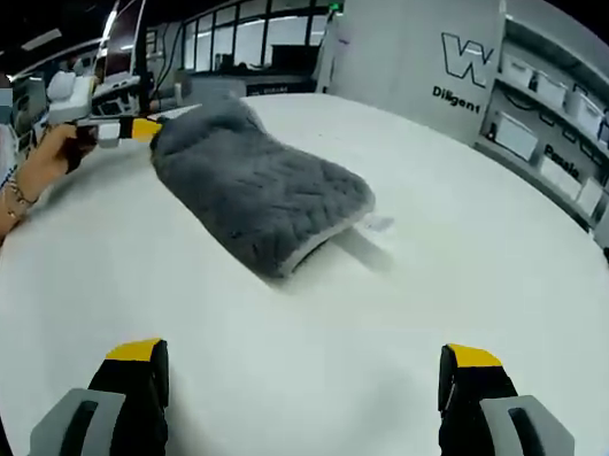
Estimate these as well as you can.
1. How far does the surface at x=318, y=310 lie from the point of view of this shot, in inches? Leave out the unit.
6.2
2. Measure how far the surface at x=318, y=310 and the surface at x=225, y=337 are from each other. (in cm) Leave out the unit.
6.4
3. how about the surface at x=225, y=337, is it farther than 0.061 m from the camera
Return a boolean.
True
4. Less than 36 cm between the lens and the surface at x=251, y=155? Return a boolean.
True
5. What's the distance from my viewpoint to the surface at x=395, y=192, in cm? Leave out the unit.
30.7
